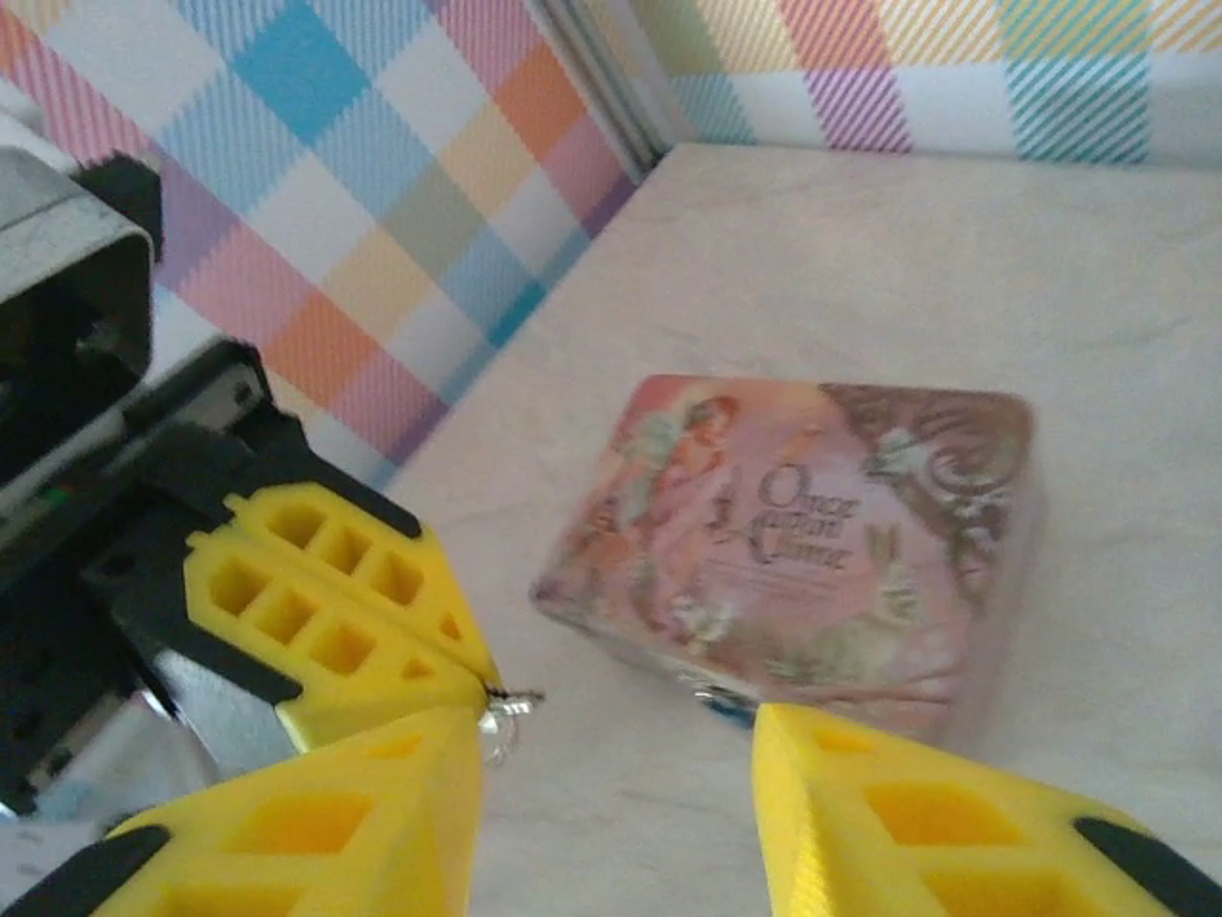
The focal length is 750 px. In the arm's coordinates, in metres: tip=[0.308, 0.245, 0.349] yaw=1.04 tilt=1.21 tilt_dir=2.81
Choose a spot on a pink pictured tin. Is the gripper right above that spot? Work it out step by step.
Pink pictured tin: pixel (802, 535)
Going straight down, the gripper lands: below the image
Offset right in the image ≈ -0.021 m
Offset up in the image ≈ 0.186 m
Image right, in the arm's axes = (cos(yaw), sin(yaw)) = (cos(1.04), sin(1.04)) = (0.506, 0.862)
Image up, in the arm's axes = (-sin(yaw), cos(yaw)) = (-0.862, 0.506)
Move = offset right × image right + offset up × image up = -0.021 × (0.506, 0.862) + 0.186 × (-0.862, 0.506) = (-0.171, 0.076) m
New position = tip + move = (0.308, 0.245) + (-0.171, 0.076) = (0.137, 0.321) m
Length of the move = √((-0.171)² + 0.076²) = 0.187 m
Lined up (within 0.02 m)? 0.187 ≥ 0.02, so no
